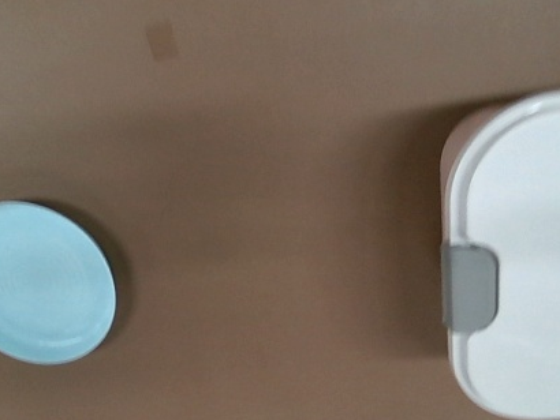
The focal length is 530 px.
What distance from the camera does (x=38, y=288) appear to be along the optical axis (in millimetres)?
547

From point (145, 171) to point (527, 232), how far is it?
0.332m

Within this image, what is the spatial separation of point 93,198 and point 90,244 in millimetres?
48

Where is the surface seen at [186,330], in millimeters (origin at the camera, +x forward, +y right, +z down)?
(558, -101, 131)

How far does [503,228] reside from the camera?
34.5cm

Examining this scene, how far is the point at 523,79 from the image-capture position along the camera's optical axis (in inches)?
18.42

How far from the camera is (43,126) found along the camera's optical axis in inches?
19.56

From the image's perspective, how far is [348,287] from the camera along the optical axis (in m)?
0.534

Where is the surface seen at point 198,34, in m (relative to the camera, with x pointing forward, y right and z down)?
(0.467, -0.071, -0.151)

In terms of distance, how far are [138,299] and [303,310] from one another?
17.5 cm

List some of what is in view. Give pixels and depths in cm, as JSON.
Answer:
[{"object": "light blue plate", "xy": [29, 282], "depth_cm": 54.5}]

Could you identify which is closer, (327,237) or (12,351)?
(327,237)

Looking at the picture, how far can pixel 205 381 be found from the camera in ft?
1.892

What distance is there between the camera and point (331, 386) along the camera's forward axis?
57.0 cm

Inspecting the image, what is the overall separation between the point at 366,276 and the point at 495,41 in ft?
0.765

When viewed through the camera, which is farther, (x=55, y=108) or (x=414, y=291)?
(x=414, y=291)

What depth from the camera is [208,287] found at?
54.0cm
